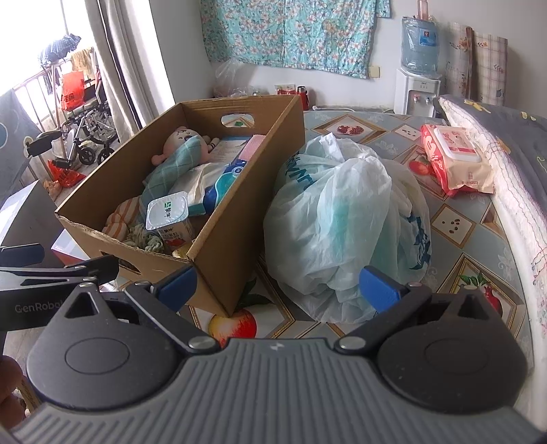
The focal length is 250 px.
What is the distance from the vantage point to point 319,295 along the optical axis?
25.3 centimetres

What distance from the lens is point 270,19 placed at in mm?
1427

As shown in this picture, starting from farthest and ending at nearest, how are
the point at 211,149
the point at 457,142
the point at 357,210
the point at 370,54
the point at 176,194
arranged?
the point at 370,54 > the point at 211,149 > the point at 457,142 > the point at 176,194 > the point at 357,210

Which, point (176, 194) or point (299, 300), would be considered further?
point (176, 194)

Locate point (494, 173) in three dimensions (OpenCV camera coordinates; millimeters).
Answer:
(377, -61, 317)

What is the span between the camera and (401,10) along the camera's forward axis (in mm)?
1115

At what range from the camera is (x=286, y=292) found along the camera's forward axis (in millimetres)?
259

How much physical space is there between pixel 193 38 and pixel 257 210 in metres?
1.766

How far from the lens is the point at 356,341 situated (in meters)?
0.055

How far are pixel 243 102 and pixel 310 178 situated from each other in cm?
31.6

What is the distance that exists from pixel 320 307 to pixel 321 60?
1.740m

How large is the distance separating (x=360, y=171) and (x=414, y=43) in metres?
1.496

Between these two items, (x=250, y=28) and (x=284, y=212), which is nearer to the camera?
(x=284, y=212)

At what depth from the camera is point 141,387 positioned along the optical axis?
0.036m

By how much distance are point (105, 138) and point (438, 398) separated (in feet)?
7.312

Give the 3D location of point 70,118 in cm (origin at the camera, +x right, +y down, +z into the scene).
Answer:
(-166.5, -72.8, 145.8)

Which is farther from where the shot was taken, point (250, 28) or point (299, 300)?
point (250, 28)

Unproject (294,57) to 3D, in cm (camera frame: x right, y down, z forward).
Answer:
(12.6, -107.3, 158.9)

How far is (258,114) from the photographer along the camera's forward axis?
0.488m

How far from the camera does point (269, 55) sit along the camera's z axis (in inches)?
63.94

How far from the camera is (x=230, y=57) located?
5.600 ft

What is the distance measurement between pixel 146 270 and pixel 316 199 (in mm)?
170

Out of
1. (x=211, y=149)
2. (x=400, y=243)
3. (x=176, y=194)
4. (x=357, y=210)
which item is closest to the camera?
(x=357, y=210)
